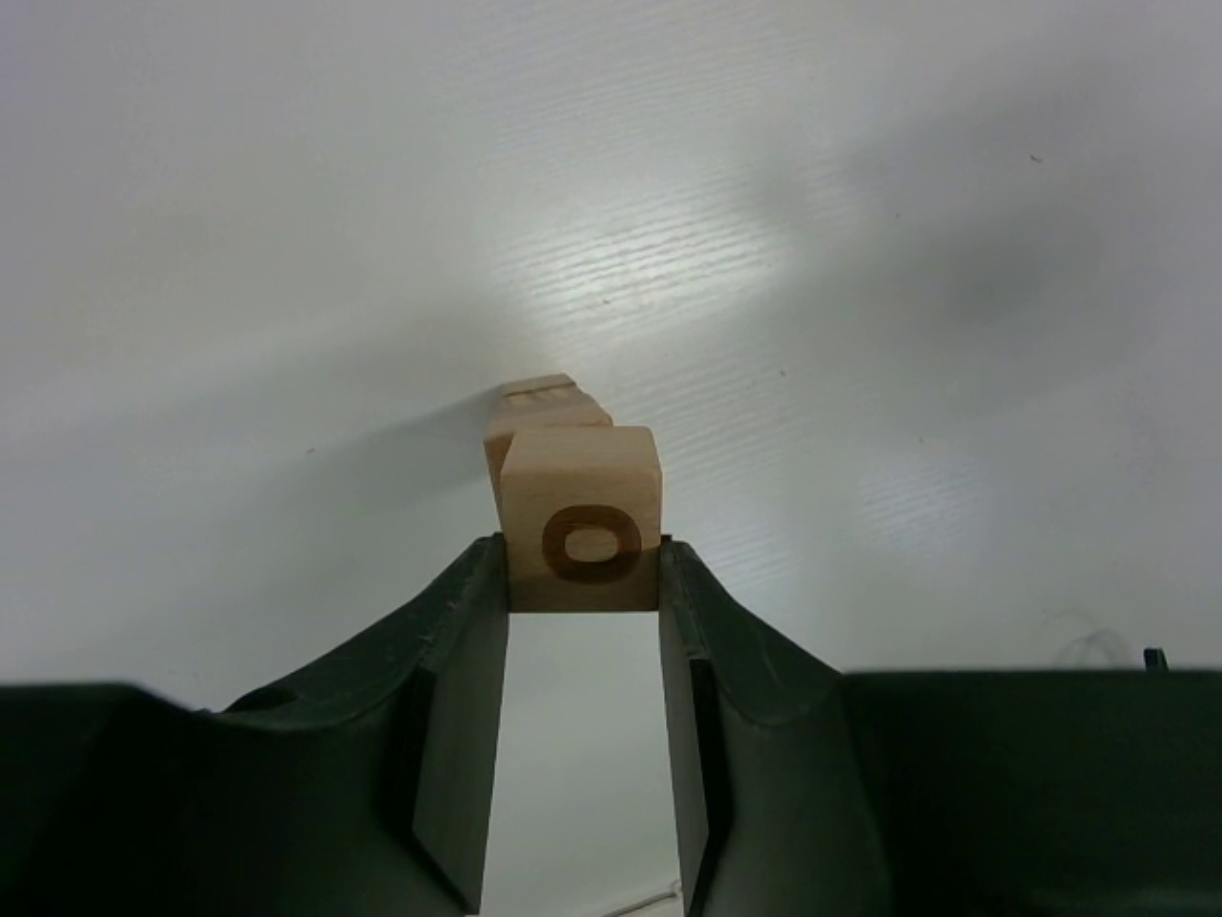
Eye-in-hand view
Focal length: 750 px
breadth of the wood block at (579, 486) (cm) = 2.9
